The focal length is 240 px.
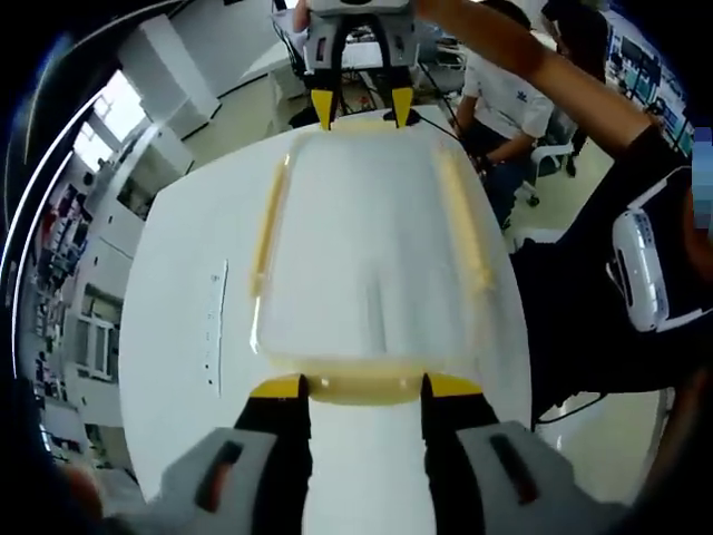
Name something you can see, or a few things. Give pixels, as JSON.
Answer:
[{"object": "clear storage box", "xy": [368, 268]}]

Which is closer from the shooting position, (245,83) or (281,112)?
(281,112)

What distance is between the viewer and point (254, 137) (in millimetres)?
2039

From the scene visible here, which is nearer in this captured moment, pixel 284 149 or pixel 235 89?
pixel 284 149

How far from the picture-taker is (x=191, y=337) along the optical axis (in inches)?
16.34

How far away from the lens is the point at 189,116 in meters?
2.43

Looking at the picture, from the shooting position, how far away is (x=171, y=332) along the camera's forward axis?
43.1cm

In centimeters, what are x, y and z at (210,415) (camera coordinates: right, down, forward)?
(-31.8, 31.0, 33.8)

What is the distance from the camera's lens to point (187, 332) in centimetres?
42.1

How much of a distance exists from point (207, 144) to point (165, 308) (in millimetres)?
3002

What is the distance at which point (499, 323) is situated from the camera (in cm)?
32.1

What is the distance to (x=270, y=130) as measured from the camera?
2.02 m

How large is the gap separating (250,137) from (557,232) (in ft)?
8.90

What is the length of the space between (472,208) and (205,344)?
616 millimetres

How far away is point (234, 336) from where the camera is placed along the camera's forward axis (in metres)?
0.40

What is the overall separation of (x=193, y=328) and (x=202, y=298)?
7.5cm

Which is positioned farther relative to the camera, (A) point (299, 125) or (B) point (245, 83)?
(B) point (245, 83)

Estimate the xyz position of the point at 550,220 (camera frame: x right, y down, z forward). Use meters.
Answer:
(1.192, -0.292, 1.109)
